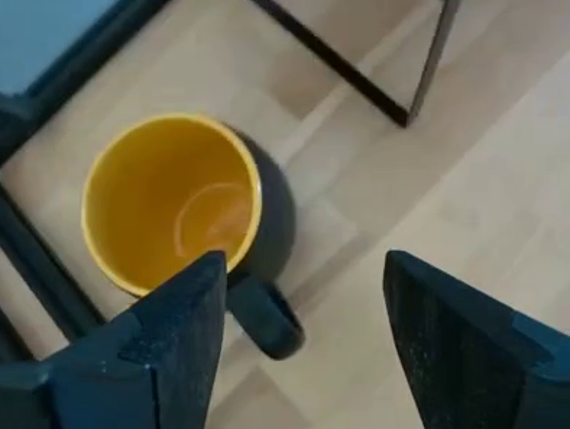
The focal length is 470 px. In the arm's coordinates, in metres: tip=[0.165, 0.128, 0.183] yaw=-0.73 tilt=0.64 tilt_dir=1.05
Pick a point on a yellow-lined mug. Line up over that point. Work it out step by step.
Yellow-lined mug: pixel (172, 203)
Going straight down, the gripper lands at: (325, 300)
Error right in the picture ~ -0.090 m
Error up in the picture ~ 0.059 m
Picture right, in the arm's axes = (cos(yaw), sin(yaw)) = (cos(-0.73), sin(-0.73)) = (0.745, -0.667)
Picture up, in the arm's axes = (-sin(yaw), cos(yaw)) = (0.667, 0.745)
Move = error right * picture right + error up * picture up = -0.090 * (0.745, -0.667) + 0.059 * (0.667, 0.745) = (-0.028, 0.104) m
Target = tip + move = (0.165, 0.128) + (-0.028, 0.104) = (0.137, 0.232) m
Length of the move = sqrt((-0.028)**2 + 0.104**2) = 0.108 m
Lined up to begin with (within 0.02 m)? 0.108 >= 0.02, so no
